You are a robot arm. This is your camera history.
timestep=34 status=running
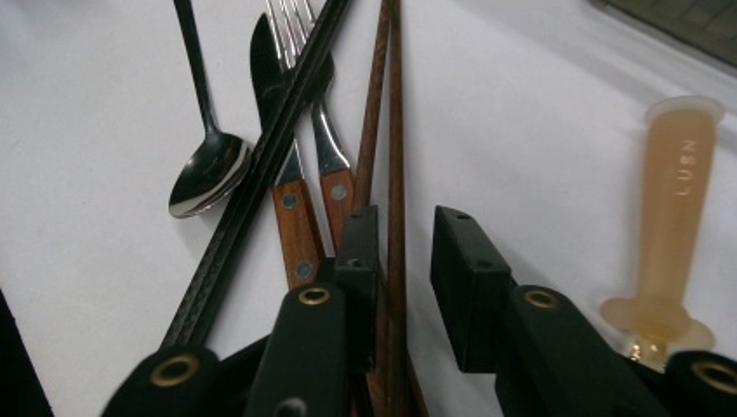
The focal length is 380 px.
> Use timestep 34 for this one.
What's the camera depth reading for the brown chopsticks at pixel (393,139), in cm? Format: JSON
{"estimate_cm": 15.2}
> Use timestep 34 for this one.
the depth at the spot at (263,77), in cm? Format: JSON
{"estimate_cm": 17.6}
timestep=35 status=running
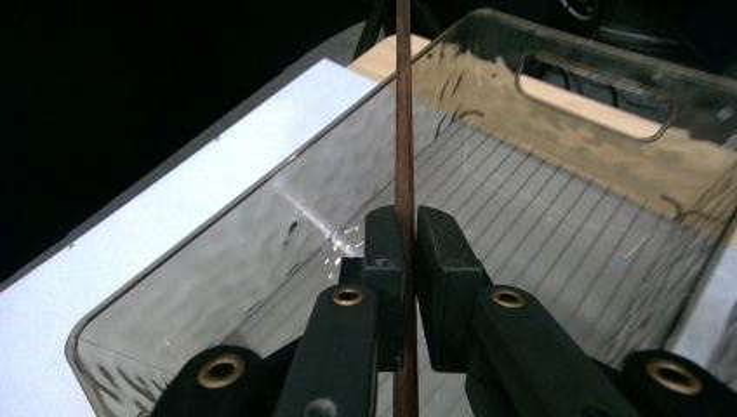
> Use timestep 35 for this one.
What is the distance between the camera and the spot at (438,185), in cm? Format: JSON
{"estimate_cm": 24.4}
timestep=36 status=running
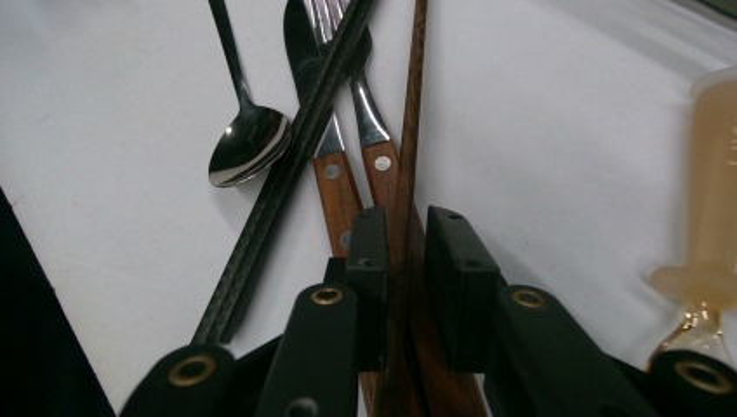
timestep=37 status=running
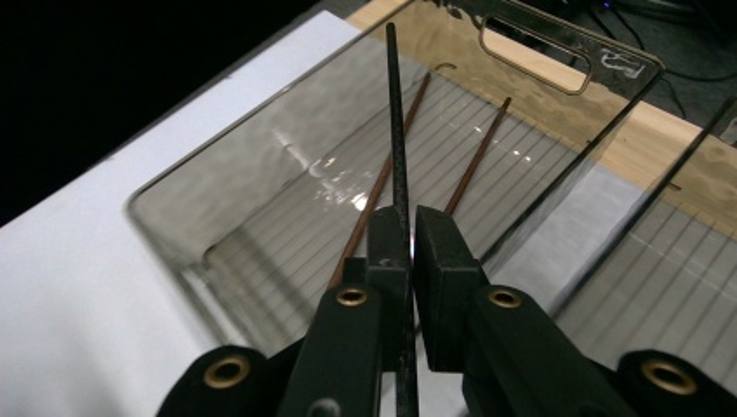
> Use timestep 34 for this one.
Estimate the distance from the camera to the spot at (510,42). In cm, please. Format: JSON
{"estimate_cm": 16.4}
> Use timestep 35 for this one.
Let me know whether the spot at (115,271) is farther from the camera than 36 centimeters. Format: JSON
{"estimate": false}
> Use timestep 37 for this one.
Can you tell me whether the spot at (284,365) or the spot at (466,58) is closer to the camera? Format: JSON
{"estimate": "spot at (284,365)"}
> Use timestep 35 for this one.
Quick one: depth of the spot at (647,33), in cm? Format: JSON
{"estimate_cm": 123.7}
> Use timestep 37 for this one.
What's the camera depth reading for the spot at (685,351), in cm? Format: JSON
{"estimate_cm": 19.8}
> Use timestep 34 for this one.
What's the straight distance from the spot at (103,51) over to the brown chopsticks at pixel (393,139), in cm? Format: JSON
{"estimate_cm": 17.4}
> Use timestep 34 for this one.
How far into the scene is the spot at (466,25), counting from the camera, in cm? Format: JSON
{"estimate_cm": 17.2}
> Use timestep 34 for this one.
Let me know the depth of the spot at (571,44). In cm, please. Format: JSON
{"estimate_cm": 15.9}
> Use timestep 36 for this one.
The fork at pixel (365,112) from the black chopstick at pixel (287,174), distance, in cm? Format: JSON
{"estimate_cm": 4.0}
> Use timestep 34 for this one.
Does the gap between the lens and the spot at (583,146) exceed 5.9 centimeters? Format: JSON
{"estimate": true}
